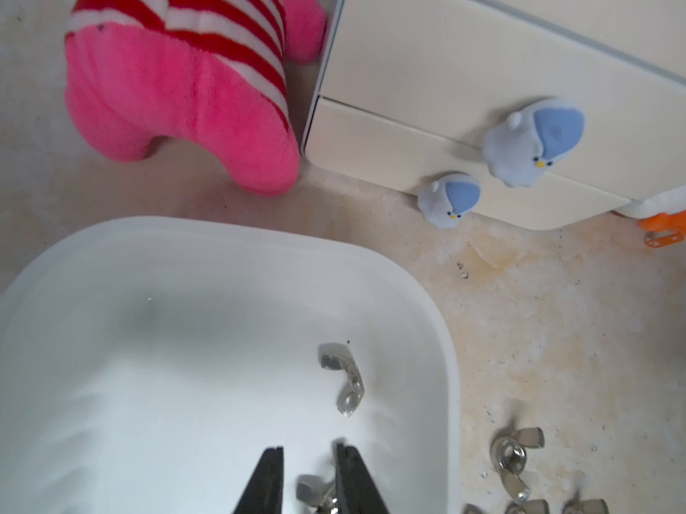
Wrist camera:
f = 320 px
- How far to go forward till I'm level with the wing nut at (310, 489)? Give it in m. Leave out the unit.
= 0.040
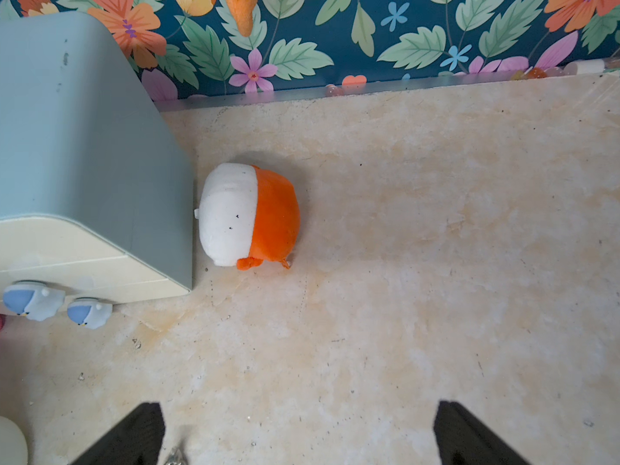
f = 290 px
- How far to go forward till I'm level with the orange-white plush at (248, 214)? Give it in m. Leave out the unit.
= 0.169
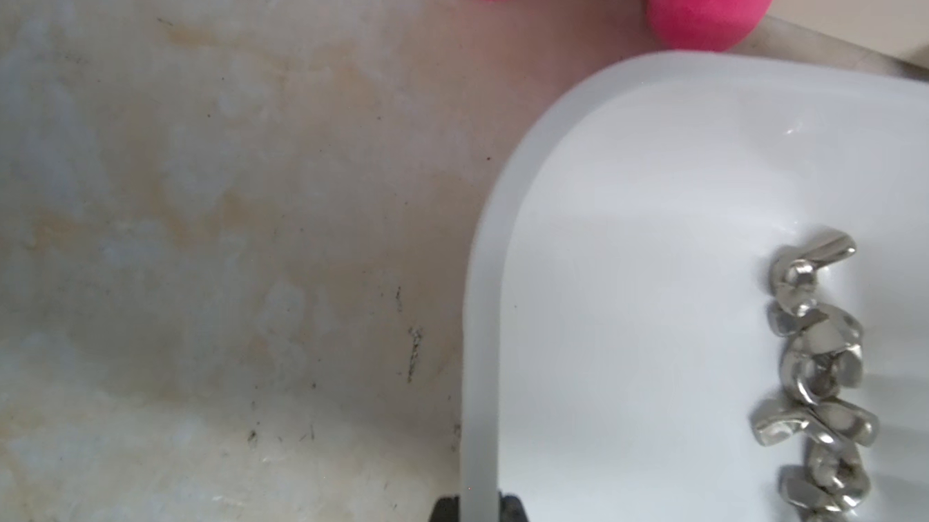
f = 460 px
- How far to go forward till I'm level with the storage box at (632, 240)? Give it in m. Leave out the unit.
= 0.081
